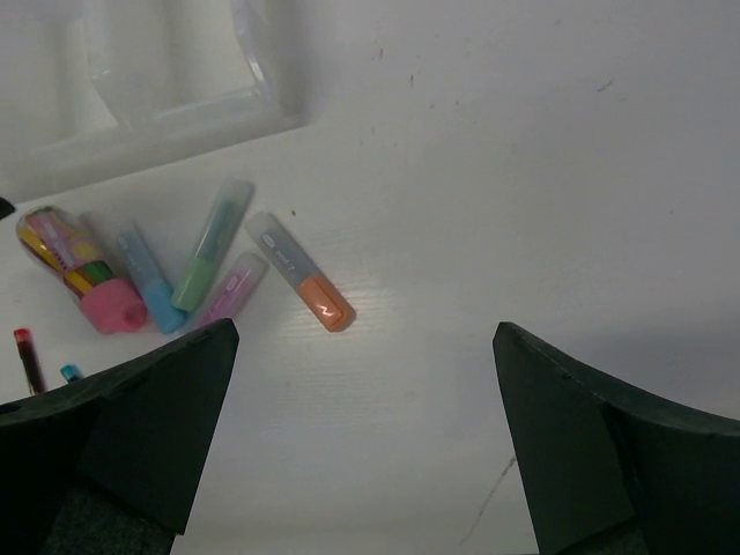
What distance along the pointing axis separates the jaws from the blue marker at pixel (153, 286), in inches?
6.1 in
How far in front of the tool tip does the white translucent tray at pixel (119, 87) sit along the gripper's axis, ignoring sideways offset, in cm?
24.6 cm
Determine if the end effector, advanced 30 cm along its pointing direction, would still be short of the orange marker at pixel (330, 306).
Nope
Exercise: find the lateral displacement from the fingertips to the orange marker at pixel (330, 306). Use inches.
Left: 1.3 in
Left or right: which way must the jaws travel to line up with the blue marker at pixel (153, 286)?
Left
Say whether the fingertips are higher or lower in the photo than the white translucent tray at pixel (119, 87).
Lower
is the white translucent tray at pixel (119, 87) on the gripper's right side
Nope
